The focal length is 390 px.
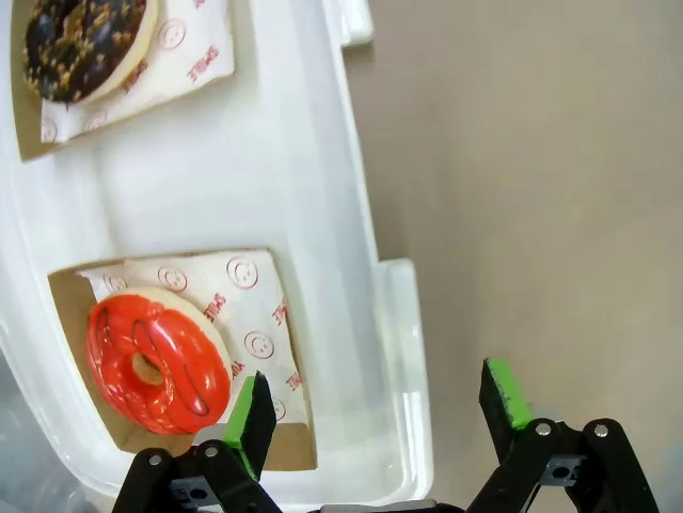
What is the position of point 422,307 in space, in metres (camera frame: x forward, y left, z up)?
(0.204, -0.044, -0.024)

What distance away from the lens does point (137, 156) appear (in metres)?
0.179

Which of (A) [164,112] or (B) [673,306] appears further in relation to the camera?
(B) [673,306]

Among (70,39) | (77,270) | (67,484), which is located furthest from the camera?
(67,484)

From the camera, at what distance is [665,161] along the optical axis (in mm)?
169

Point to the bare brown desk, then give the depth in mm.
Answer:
[534, 191], 183 mm

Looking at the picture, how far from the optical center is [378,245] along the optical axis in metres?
0.196

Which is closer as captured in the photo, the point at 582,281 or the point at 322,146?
the point at 322,146

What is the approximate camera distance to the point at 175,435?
0.209 meters

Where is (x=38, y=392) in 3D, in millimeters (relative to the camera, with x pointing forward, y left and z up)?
(228, 240, -104)

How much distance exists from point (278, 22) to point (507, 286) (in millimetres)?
179

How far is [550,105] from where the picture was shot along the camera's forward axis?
0.554 feet

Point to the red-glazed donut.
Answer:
[157, 363]

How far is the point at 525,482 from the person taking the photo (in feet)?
0.248

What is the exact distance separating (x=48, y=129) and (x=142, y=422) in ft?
0.589

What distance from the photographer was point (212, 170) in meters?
0.180

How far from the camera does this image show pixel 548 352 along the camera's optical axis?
0.685 ft

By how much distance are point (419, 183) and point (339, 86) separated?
0.203 feet

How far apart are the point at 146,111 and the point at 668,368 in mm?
383
